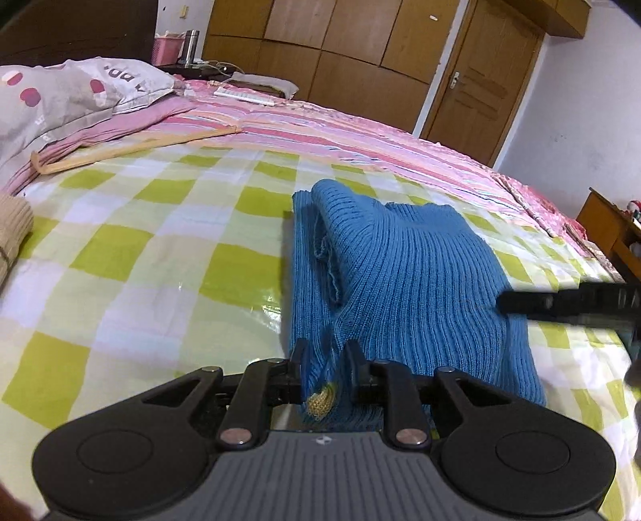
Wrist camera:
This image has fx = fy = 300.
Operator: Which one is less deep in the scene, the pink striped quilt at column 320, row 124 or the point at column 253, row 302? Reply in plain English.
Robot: Should be the point at column 253, row 302.
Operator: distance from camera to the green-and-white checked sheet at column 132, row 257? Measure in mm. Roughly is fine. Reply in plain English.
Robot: 190 mm.
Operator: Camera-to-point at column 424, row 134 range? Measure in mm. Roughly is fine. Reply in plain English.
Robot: 2515 mm, roughly.
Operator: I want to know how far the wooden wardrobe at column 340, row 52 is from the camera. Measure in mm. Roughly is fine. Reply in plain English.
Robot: Roughly 1645 mm from the viewpoint.
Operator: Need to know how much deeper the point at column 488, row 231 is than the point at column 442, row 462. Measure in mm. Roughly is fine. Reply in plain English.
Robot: The point at column 488, row 231 is farther by 374 mm.
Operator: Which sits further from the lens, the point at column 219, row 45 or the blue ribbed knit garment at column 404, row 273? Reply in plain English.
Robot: The point at column 219, row 45 is the more distant one.
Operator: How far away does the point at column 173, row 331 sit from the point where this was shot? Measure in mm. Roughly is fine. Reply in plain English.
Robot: It's about 159 mm away.
